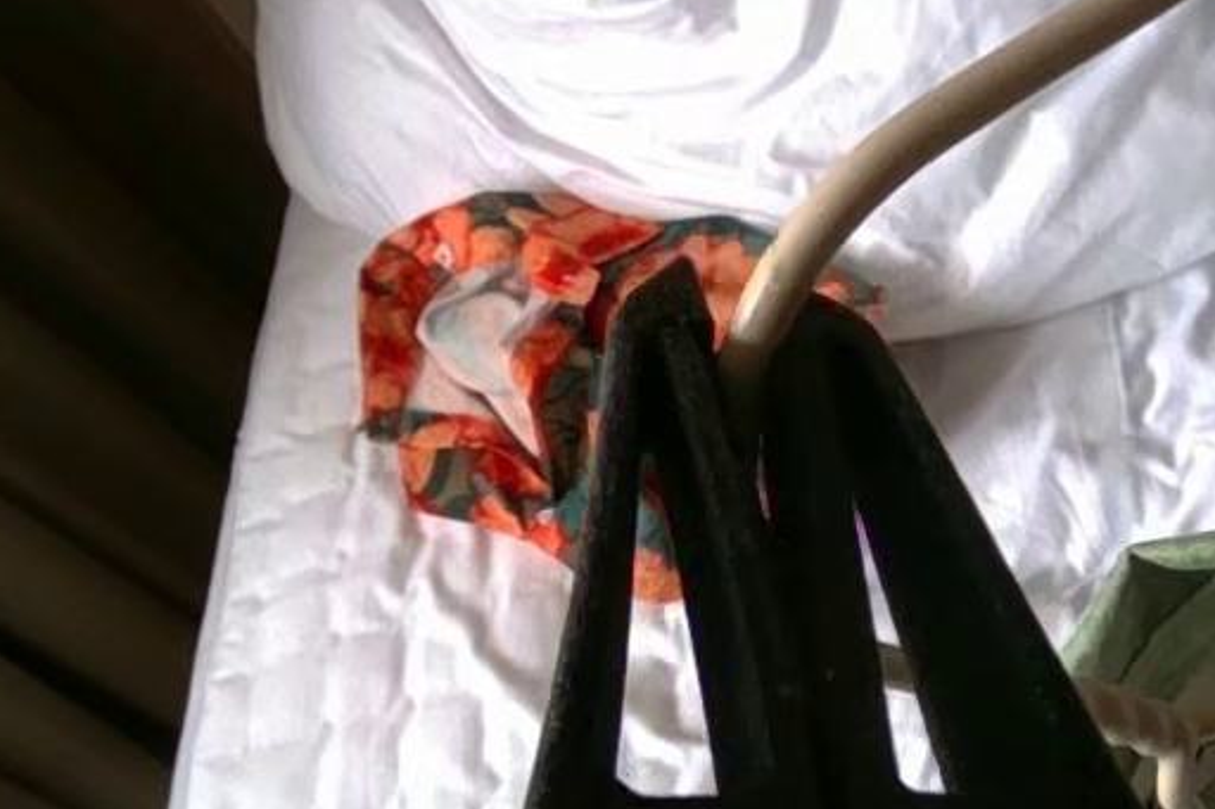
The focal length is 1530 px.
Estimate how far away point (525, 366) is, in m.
0.93
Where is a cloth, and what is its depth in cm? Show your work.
Pixel: (494, 285)
Endpoints: (426, 511), (592, 207)
Span in the image = √((592 - 426)² + (511 - 207)²) = 346 px
True span ≈ 24.1 cm
Distance from the camera = focal length · true span / span in the image = 1530 · 24.1 / 346 = 106.6 cm
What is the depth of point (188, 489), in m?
1.97
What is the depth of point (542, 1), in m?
0.93
